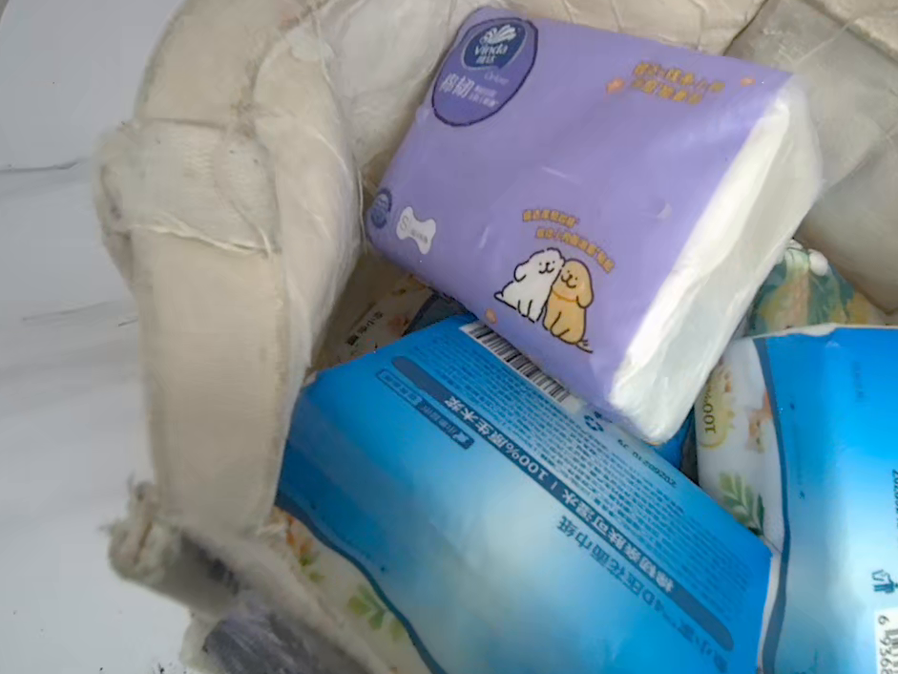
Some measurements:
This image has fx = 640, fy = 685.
**Question:** If I poke the lavender pack at (586, 208) on its right side, will it slide toward the centre of the photo?
a) yes b) no
**Answer:** a)

**Question:** With pixel x increasing to the right, is the image centre's x minus the lavender pack at (586, 208)'s x-coordinate negative or positive?
a) positive b) negative
**Answer:** b)

